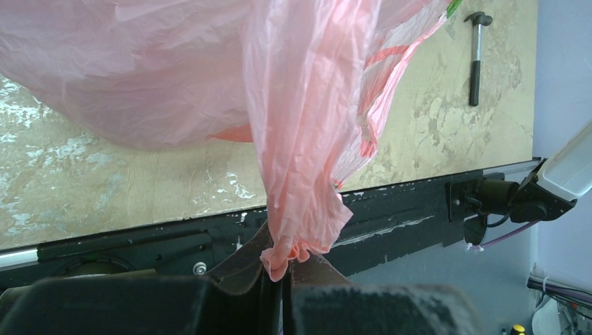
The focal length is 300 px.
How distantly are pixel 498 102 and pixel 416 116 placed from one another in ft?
0.881

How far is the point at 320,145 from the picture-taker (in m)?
0.092

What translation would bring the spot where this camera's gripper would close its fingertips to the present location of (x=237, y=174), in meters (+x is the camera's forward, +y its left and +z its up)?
(0.169, 0.059, 0.020)

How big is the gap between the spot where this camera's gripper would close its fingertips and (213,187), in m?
0.175

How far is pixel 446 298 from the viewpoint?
3.2 centimetres

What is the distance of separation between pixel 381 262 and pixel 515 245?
1.474 feet

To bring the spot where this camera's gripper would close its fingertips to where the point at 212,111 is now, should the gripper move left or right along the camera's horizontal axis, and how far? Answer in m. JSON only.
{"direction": "left", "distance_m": 0.075}

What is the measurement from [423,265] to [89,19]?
529 millimetres

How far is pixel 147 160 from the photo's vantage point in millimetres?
270

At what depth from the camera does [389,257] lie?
446 mm

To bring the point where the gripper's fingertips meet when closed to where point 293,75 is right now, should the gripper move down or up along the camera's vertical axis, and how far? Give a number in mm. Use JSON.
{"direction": "up", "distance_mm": 52}

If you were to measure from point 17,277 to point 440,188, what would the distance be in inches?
21.21

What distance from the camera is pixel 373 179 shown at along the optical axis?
16.91 inches

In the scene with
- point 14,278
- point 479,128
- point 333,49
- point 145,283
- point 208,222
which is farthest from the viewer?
point 479,128

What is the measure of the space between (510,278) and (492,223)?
17.6 centimetres

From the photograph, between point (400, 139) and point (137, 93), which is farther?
point (400, 139)

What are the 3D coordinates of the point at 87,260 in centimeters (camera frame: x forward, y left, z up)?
(23.8, 17.1, -7.3)

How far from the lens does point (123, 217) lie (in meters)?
0.262

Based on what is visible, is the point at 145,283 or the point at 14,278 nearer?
the point at 145,283

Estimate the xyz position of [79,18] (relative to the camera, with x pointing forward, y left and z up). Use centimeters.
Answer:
(22.9, 17.1, 11.7)

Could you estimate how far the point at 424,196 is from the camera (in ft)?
1.606

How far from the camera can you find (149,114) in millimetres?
263

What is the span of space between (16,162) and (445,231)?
1.851 feet

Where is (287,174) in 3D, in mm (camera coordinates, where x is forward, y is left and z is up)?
(91, 4, -1)

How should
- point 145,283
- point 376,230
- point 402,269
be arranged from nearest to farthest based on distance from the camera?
point 145,283
point 376,230
point 402,269

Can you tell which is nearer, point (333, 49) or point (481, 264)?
point (333, 49)

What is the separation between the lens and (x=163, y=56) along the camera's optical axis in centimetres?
24.6
